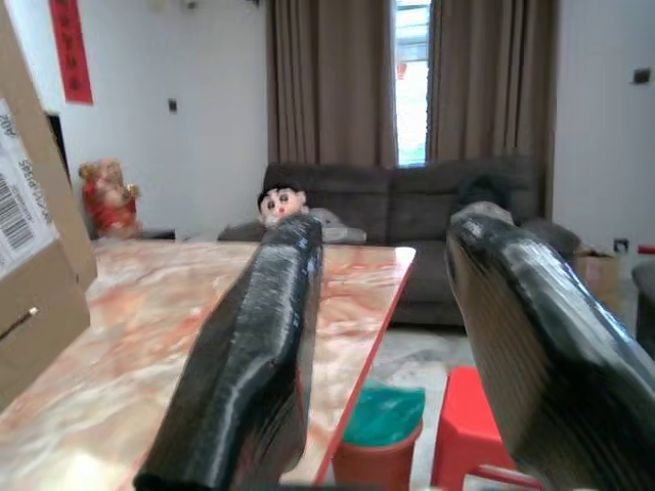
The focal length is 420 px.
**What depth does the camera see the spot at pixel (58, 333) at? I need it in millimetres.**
277 millimetres

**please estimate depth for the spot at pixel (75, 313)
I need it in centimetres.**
28.9 centimetres

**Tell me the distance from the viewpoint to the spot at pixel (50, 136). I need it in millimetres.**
255 millimetres

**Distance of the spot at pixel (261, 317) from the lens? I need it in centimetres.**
5.9 centimetres

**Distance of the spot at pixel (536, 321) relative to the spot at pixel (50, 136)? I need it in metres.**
0.288 metres

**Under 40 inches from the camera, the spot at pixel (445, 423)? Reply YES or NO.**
YES

